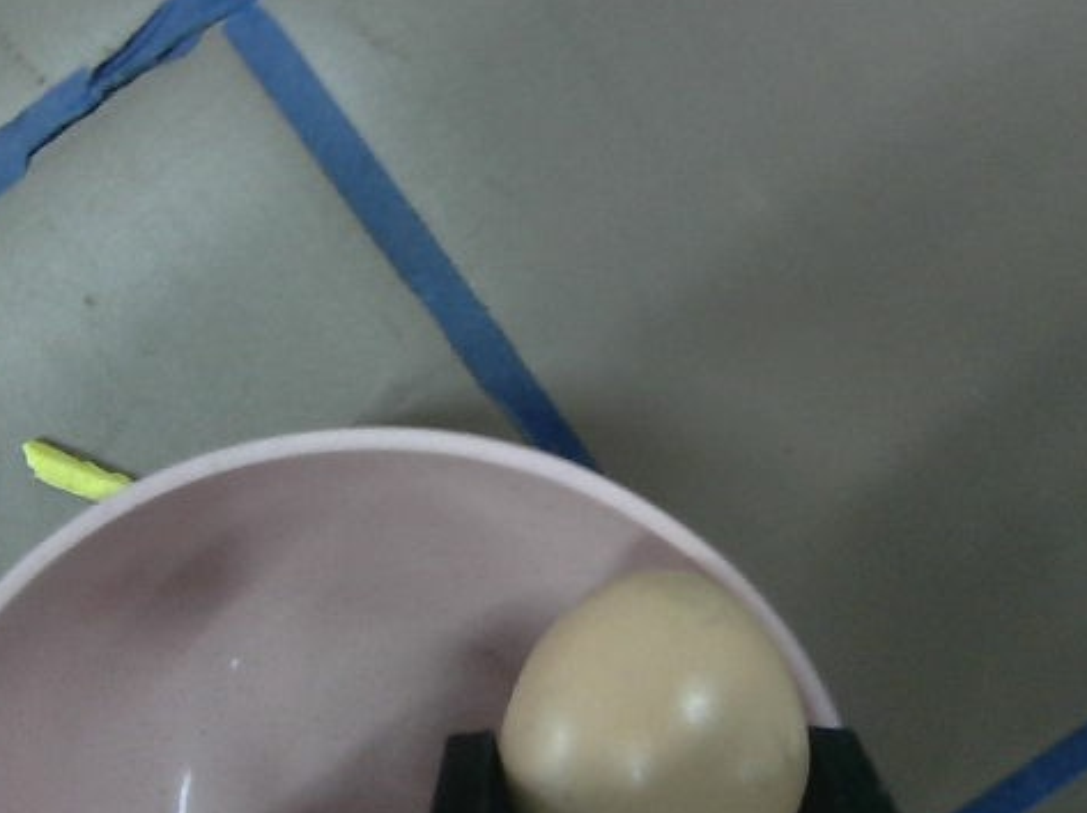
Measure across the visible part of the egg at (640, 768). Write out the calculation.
Actual size ~ 4.2 cm
Edges: (509, 778), (806, 756)
Size in pixels = sqrt((806 - 509)**2 + (778 - 756)**2) = 298 px
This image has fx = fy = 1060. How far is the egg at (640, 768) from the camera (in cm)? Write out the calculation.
Depth = focal length * actual size / size in pixels = 1060 * 4.2 / 298 = 14.9 cm
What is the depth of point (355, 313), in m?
0.226
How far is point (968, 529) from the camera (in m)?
0.238
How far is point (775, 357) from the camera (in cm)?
23.1
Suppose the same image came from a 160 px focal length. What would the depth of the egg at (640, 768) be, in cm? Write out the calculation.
Depth = focal length * actual size / size in pixels = 160 * 4.2 / 298 = 2.3 cm
